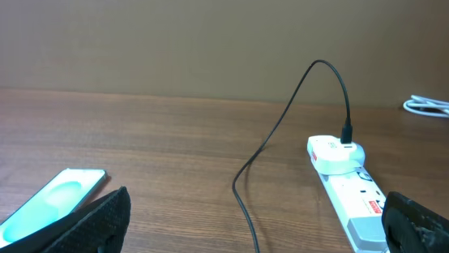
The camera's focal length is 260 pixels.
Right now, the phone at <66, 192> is 36.4 cm from the gripper tips.
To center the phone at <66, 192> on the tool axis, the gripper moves 25.4 cm left and 17.5 cm down.
